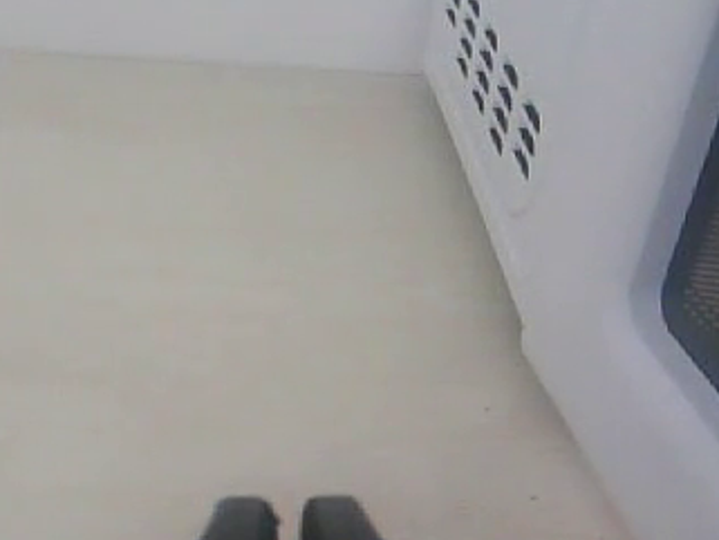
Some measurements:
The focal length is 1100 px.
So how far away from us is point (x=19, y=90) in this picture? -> 0.626 meters
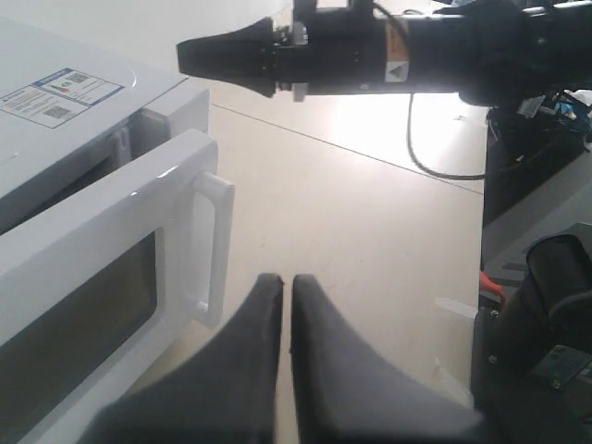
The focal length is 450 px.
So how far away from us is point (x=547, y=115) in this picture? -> 1.140 meters
